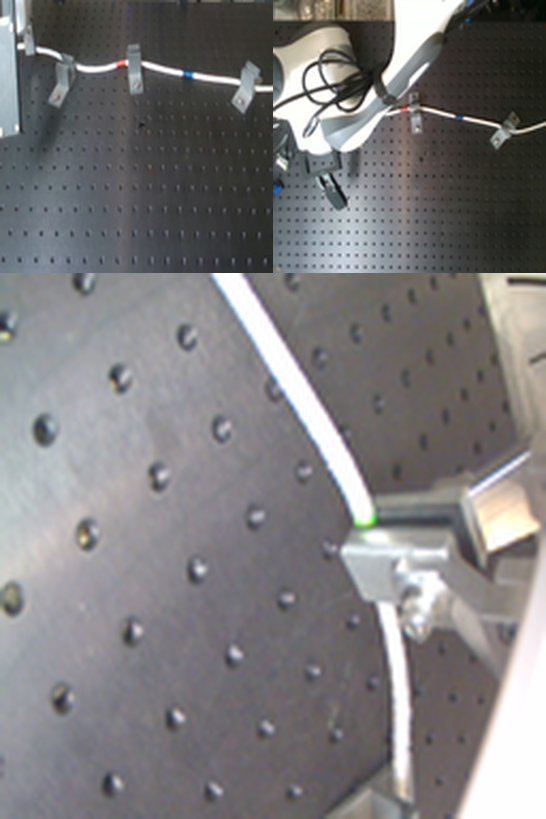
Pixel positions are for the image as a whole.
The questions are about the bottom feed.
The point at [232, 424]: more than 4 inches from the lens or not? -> Yes
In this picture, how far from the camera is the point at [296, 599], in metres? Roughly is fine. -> I'd estimate 0.16 metres.
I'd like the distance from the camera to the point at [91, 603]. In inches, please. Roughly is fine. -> It's roughly 5 inches from the lens.
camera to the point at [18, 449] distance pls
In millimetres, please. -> Roughly 103 millimetres.
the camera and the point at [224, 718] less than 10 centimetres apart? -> No
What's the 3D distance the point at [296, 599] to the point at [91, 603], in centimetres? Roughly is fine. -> Looks like 7 centimetres.
